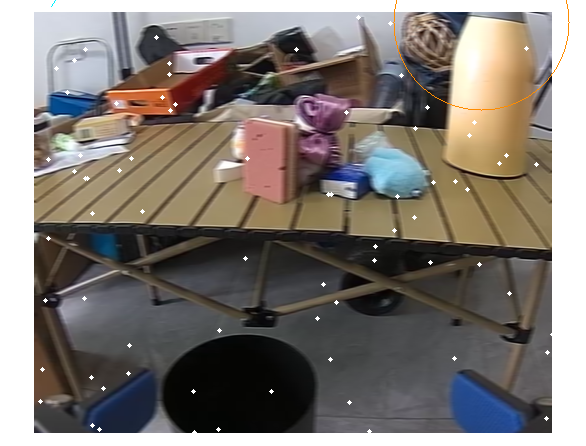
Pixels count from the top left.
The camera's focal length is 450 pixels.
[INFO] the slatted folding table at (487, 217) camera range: 54.2 centimeters
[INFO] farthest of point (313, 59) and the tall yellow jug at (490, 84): point (313, 59)
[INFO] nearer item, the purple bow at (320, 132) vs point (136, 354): the purple bow at (320, 132)
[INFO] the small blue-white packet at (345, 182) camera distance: 58.8 centimeters
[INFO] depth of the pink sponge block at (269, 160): 57.3 centimeters
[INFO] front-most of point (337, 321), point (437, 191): point (437, 191)
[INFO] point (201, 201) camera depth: 60.5 centimeters
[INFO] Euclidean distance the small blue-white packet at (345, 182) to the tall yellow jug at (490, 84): 28.1 centimeters
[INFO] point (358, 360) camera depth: 101.5 centimeters
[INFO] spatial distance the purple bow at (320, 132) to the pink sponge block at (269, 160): 9.6 centimeters
